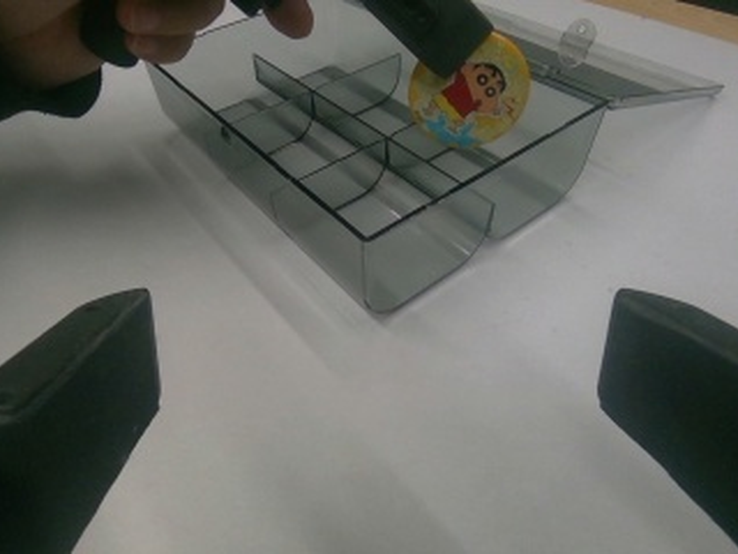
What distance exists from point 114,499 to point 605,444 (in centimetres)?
14.7

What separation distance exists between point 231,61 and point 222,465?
221mm

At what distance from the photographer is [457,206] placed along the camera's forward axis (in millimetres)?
174

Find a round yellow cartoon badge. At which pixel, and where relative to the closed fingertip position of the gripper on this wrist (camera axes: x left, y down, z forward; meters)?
[471,88], offset (-0.039, -0.076, 0.077)

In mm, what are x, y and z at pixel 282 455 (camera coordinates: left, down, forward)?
(27, 55, 152)

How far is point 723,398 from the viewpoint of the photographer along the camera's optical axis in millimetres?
67

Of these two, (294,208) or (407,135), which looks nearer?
(294,208)

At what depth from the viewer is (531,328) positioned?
18.6 centimetres

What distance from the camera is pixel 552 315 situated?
0.189 meters

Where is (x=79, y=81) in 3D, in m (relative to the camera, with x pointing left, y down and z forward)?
(0.133, -0.090, 0.219)

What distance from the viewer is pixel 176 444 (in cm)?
15.4

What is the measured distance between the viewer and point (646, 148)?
10.23 inches

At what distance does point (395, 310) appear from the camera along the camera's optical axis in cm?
19.1

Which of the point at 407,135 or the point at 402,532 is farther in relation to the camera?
the point at 407,135

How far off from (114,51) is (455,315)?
0.176 metres

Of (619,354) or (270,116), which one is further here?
(270,116)

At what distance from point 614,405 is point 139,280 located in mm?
179

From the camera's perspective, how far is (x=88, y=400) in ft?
0.217
